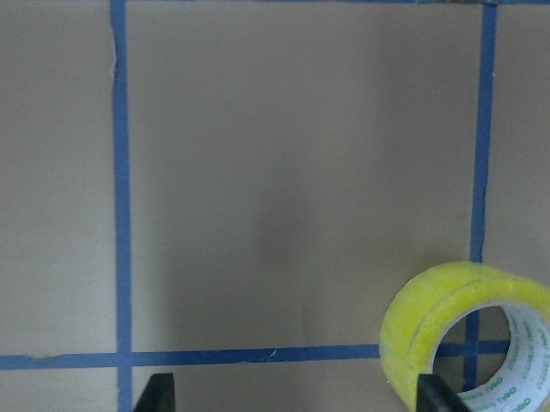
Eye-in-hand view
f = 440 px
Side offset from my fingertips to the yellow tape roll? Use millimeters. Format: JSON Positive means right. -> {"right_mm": 157}
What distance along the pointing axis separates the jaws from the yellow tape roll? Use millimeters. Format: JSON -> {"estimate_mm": 122}
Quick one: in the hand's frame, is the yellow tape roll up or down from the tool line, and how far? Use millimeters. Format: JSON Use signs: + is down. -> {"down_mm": 67}
